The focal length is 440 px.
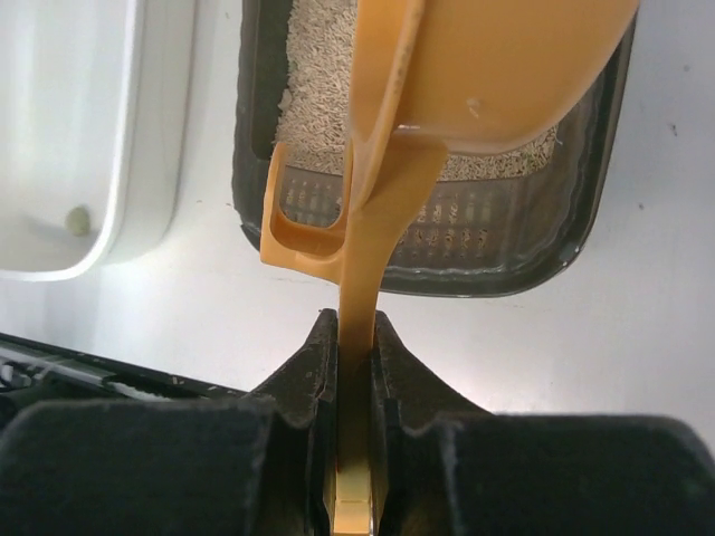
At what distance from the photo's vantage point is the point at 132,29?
1.157 feet

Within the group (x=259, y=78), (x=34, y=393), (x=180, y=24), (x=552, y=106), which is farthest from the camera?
(x=34, y=393)

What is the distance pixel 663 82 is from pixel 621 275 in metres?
0.131

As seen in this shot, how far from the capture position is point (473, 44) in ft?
0.223

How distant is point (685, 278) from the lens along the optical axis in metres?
0.283

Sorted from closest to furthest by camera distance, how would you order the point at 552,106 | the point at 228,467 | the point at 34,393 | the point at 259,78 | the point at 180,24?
1. the point at 228,467
2. the point at 552,106
3. the point at 259,78
4. the point at 180,24
5. the point at 34,393

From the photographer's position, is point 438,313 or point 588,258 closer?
point 588,258

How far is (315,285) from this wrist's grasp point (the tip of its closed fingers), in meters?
0.244

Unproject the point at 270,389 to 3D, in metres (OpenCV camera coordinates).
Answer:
(-0.018, 0.025, 0.088)

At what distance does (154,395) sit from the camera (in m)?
0.467

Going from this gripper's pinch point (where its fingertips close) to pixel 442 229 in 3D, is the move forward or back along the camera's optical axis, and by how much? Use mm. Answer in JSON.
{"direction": "forward", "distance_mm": 125}

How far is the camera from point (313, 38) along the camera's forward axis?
0.358 m

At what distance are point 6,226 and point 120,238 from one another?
0.282 meters

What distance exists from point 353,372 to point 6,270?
1.513 ft

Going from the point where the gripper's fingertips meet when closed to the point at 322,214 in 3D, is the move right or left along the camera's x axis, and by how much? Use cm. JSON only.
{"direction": "left", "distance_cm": 2.5}

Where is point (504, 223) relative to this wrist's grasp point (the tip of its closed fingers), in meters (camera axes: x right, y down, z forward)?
(0.087, -0.043, 0.110)

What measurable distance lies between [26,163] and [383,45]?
25.56 inches

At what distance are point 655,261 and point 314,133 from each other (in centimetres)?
26.5

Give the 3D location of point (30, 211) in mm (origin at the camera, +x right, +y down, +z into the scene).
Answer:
(-419, -71, 547)

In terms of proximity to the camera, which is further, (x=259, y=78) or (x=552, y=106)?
(x=259, y=78)

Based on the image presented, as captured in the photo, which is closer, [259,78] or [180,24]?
[259,78]

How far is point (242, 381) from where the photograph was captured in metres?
0.422

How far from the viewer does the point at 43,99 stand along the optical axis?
0.536 meters

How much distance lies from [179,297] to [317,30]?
0.951ft

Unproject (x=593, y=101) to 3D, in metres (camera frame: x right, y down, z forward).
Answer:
(0.130, -0.093, 0.241)

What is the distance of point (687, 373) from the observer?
28.3 cm

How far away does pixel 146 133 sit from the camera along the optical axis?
38.6 centimetres
